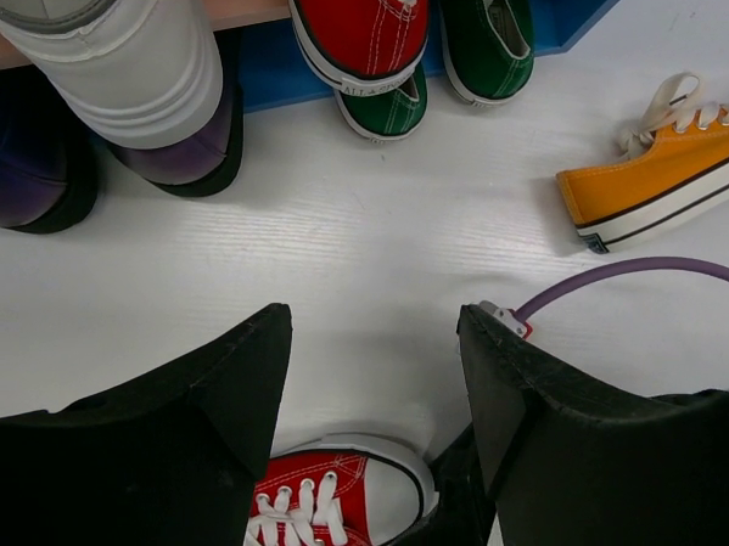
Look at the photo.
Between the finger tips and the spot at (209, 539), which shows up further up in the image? the finger tips
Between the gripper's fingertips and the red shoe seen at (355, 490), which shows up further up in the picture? the gripper's fingertips
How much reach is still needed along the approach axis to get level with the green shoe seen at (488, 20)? around 24.7 cm
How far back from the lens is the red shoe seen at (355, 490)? around 33.5 cm
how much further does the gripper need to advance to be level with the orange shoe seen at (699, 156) around 19.6 cm
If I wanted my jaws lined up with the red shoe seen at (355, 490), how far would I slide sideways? left 2.0 cm
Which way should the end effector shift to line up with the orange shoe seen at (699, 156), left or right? right
